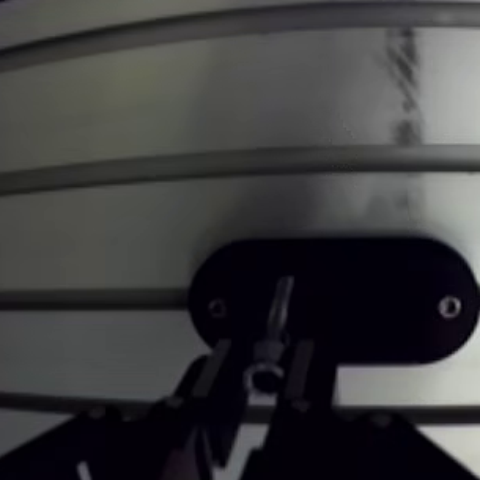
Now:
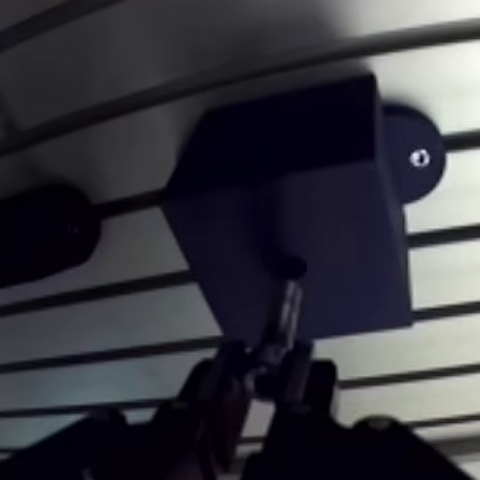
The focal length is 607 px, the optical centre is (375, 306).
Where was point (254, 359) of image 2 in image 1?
on the gripper
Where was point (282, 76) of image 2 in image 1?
out of view
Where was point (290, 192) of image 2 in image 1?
out of view
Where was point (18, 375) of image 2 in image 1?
out of view
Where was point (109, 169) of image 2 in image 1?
out of view
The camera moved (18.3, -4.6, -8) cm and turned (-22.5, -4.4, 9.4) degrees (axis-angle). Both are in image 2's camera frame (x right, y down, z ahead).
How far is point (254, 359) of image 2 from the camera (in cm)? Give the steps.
Same point in image 1: it moves with the camera, so can't triangulate
Depth ≈ 17.3 cm
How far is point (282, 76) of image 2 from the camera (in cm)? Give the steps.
Same point in image 1: out of view, so can't triangulate
Depth ≈ 23.2 cm
